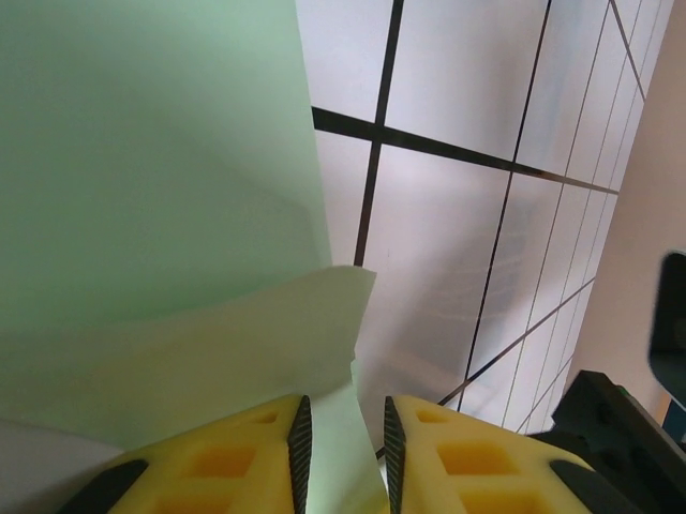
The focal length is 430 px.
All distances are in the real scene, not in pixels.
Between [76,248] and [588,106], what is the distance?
0.952 feet

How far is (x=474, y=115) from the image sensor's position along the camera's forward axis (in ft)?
0.439

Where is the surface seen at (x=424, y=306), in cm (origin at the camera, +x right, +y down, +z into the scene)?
(2.8, 1.6, 14.1)

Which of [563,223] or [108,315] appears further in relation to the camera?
[563,223]

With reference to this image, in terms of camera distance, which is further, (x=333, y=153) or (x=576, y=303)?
(x=576, y=303)

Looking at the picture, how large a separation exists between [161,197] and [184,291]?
0.052 feet

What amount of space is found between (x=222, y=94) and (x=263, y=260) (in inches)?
1.17

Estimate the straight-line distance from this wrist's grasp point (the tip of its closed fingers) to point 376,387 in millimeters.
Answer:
36

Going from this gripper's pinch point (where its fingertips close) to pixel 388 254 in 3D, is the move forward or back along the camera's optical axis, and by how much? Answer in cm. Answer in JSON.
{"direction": "forward", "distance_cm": 2.0}

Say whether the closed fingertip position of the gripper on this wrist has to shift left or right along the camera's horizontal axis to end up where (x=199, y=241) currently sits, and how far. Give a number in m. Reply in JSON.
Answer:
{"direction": "left", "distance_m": 0.024}

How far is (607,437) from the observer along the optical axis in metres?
0.129

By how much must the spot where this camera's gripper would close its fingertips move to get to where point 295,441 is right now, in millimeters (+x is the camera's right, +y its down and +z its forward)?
(-10, -1, -16)

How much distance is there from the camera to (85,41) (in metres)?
0.049

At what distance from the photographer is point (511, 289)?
0.221 meters

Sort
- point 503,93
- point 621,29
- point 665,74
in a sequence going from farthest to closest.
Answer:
point 665,74
point 621,29
point 503,93

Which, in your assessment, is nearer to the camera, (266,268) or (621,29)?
(266,268)

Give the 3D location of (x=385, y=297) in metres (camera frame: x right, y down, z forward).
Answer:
(0.012, 0.010, 0.118)

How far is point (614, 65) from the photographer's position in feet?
0.938

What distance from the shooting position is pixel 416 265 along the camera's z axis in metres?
0.128

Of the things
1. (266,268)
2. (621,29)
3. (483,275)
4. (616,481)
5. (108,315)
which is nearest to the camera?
(108,315)

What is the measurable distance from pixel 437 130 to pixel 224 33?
7.2 centimetres

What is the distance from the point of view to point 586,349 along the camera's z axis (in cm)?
57.5

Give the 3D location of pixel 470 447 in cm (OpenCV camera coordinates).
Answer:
(2.2, 3.1, 7.1)

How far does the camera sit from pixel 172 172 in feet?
0.200

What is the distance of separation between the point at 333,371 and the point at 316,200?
45 millimetres

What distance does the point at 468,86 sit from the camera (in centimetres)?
12.6

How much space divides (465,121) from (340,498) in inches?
4.73
